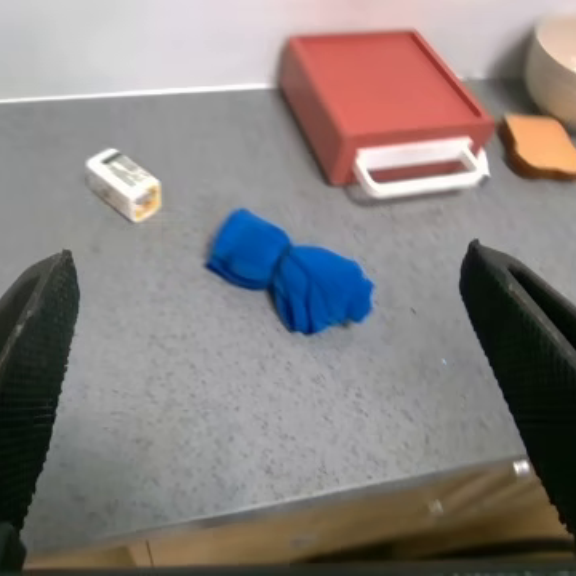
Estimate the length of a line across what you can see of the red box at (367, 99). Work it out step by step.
Real size ≈ 21.1 cm
Edge pixels: (296, 116), (456, 78)
Size in pixels = √((456 − 296)² + (116 − 78)²) = 164 px
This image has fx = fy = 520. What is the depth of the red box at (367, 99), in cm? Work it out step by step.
Distance = focal length × real size ÷ size in pixels = 520 × 21.1 ÷ 164 = 66.9 cm
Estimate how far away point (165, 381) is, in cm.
46.7
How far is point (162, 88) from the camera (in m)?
0.72
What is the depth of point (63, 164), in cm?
62.6
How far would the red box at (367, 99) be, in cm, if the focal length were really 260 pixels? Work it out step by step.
Distance = focal length × real size ÷ size in pixels = 260 × 21.1 ÷ 164 = 33.5 cm
